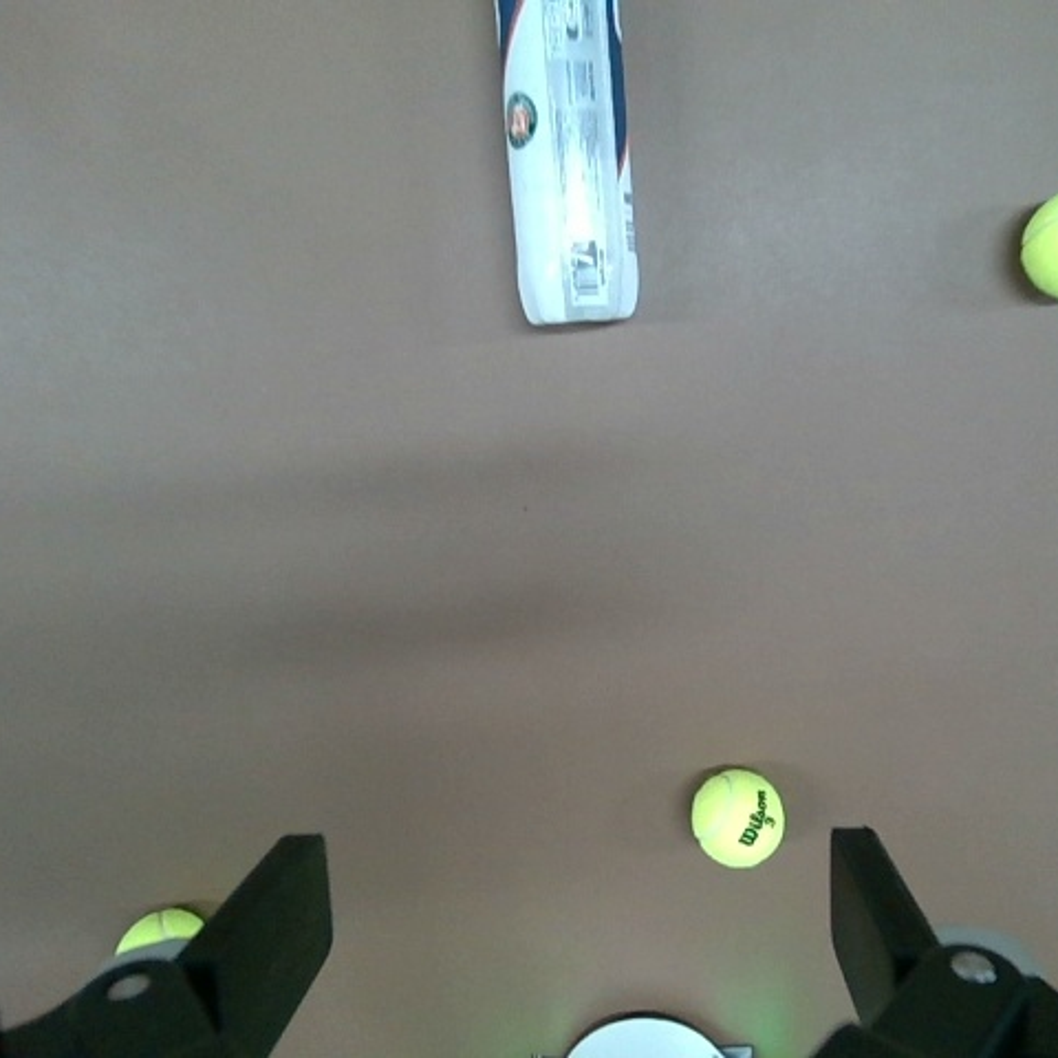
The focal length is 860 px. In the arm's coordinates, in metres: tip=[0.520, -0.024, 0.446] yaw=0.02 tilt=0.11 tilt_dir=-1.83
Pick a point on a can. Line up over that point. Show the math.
Can: at (571, 157)
Where the gripper would land: (635, 476)
Error right in the picture ≈ -0.032 m
Error up in the picture ≈ 0.197 m
Picture right, in the arm's axes = (cos(yaw), sin(yaw)) = (cos(0.02), sin(0.02)) = (1.000, 0.020)
Picture up, in the arm's axes = (-sin(yaw), cos(yaw)) = (-0.020, 1.000)
Move = error right * picture right + error up * picture up = -0.032 * (1.000, 0.020) + 0.197 * (-0.020, 1.000) = (-0.036, 0.196) m
Target = tip + move = (0.520, -0.024) + (-0.036, 0.196) = (0.484, 0.172) m
Length of the move = sqrt((-0.036)^2 + 0.196^2) = 0.199 m
Lined up before the move (within 0.02 m)? 0.199 >= 0.02, so no
